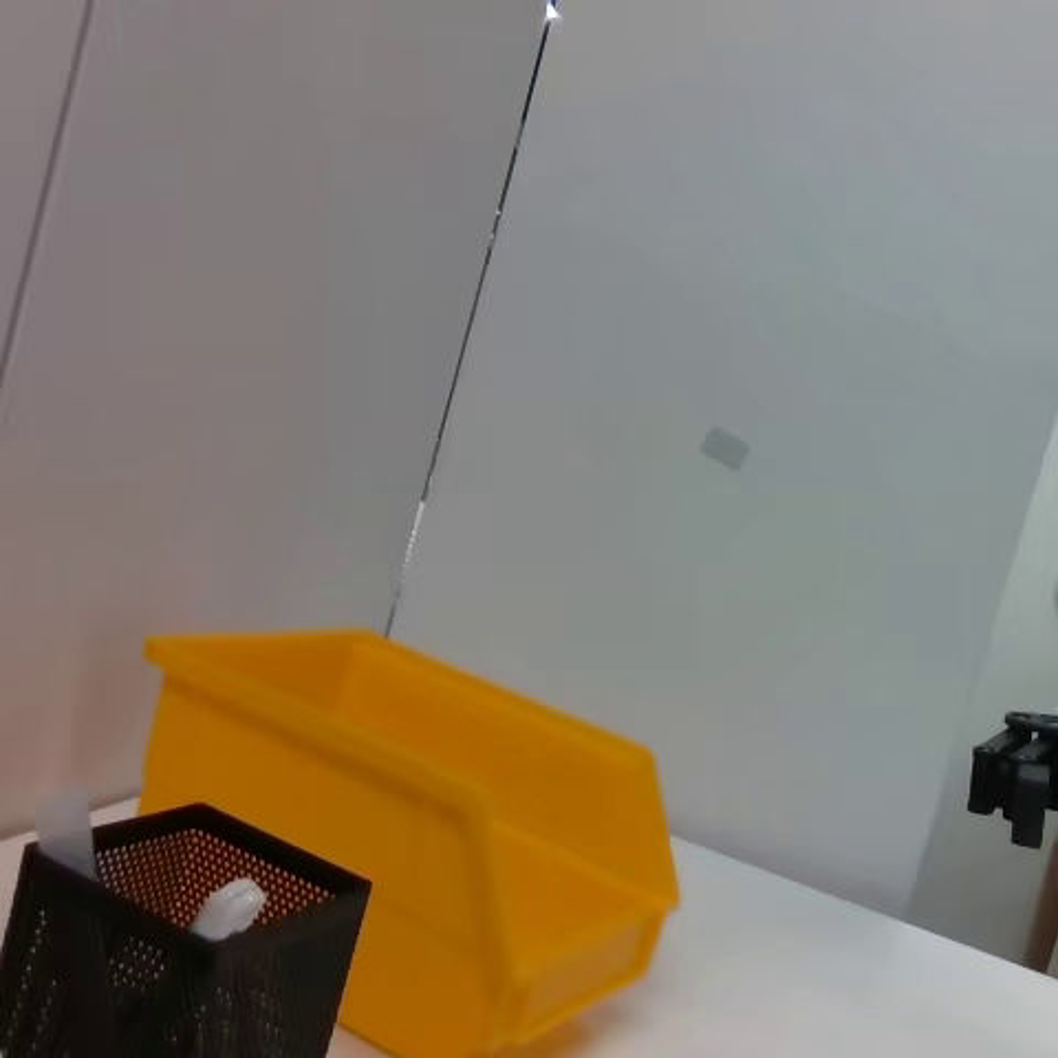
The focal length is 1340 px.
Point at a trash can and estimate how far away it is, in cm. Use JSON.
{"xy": [439, 838], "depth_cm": 52.1}
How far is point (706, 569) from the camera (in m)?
0.927
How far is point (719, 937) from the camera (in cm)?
75.3
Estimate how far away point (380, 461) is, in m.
0.890
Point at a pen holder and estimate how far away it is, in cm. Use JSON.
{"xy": [166, 935], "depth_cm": 36.1}
